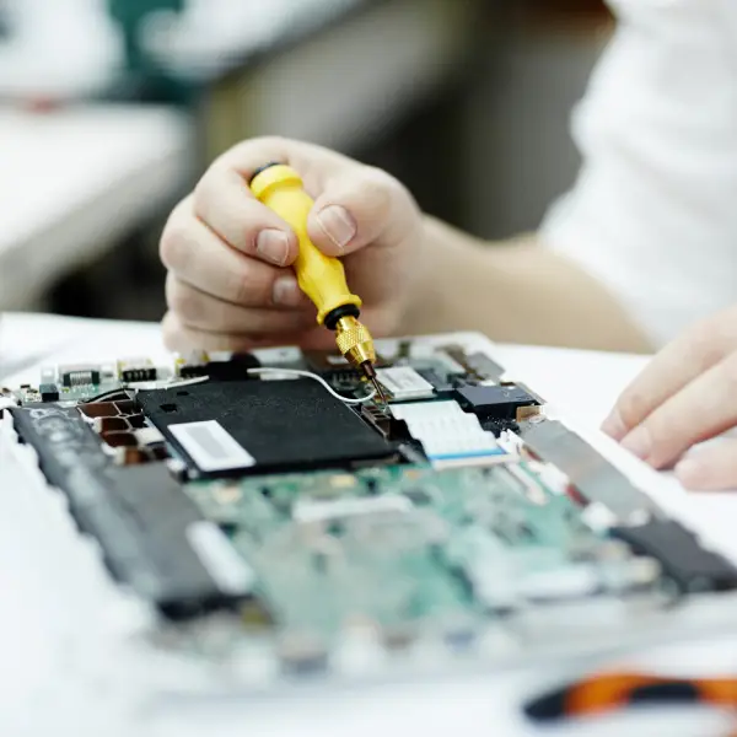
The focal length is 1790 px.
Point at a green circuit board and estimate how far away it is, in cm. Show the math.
Location: (393, 542)
Edge pixels: (235, 542), (600, 538)
Span in pixels = √((600 - 235)² + (542 - 538)²) = 365 px
True span ≈ 11.2 cm
Depth = focal length × true span / span in pixels = 1790 × 11.2 / 365 = 54.9 cm
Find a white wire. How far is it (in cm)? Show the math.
Location: (316, 378)
Edge pixels: (248, 369), (372, 398)
Span in pixels = √((372 - 248)² + (398 - 369)²) = 127 px
True span ≈ 4.9 cm
Depth = focal length × true span / span in pixels = 1790 × 4.9 / 127 = 69.1 cm
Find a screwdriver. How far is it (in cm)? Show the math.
Location: (317, 268)
Edge pixels: (265, 165), (383, 401)
Span in pixels = √((383 - 265)² + (401 - 165)²) = 264 px
True span ≈ 10.4 cm
Depth = focal length × true span / span in pixels = 1790 × 10.4 / 264 = 70.5 cm
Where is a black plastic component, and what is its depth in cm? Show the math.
Location: (272, 424)
Edge pixels: (139, 402), (394, 448)
Span in pixels = √((394 - 139)² + (448 - 402)²) = 259 px
True span ≈ 9.1 cm
Depth = focal length × true span / span in pixels = 1790 × 9.1 / 259 = 62.9 cm
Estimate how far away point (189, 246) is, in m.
0.745
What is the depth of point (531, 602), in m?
0.520
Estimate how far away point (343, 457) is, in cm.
59.5
